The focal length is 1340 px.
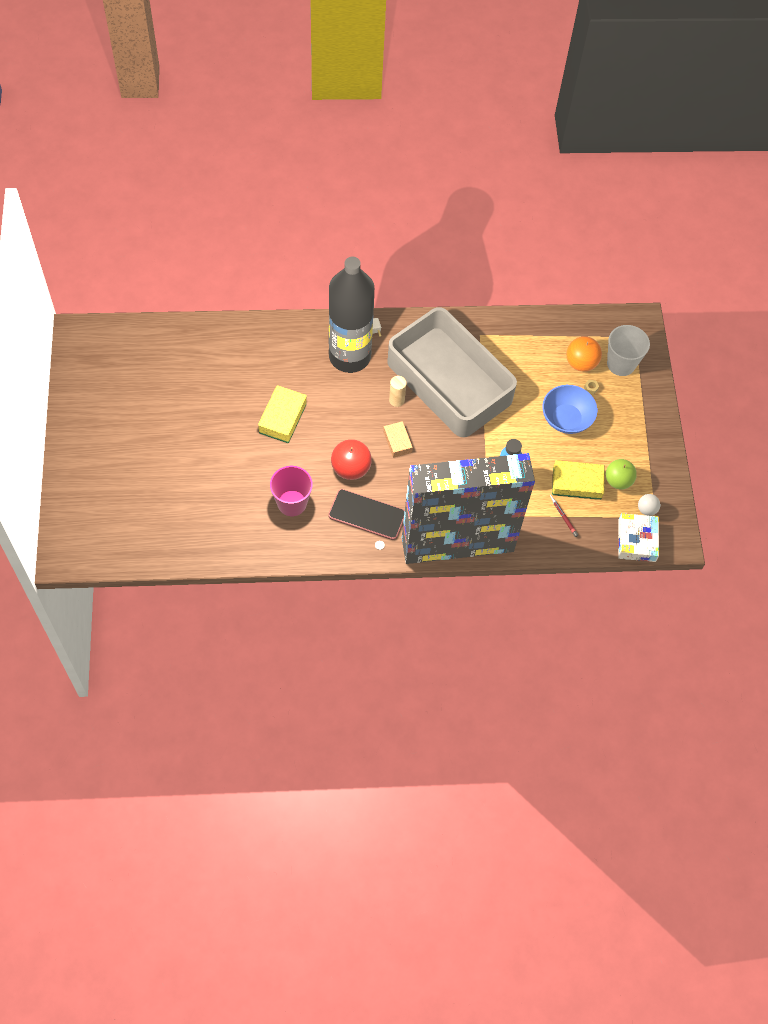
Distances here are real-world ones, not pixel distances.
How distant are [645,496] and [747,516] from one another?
0.847 meters

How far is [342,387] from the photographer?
8.971ft

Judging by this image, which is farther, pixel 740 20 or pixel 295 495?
pixel 740 20

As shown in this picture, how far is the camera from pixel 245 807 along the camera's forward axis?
117.12 inches

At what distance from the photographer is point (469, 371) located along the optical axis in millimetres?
2758

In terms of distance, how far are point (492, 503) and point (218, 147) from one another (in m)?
1.887

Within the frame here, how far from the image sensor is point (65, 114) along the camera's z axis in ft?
12.620

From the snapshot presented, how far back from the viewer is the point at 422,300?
360.4 cm

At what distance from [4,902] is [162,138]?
84.22 inches

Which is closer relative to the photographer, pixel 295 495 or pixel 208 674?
pixel 295 495

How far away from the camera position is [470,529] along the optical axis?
8.076 ft

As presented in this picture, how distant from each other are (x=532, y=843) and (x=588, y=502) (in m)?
0.825

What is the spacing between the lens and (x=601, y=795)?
3.018 metres

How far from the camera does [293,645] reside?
10.334ft

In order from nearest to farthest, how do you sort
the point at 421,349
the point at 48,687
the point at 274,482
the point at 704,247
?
1. the point at 274,482
2. the point at 421,349
3. the point at 48,687
4. the point at 704,247

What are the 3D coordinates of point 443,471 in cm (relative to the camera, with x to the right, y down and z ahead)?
(10.3, -7.0, 232.0)

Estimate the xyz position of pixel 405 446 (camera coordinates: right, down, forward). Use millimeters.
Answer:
(43, -130, 2652)
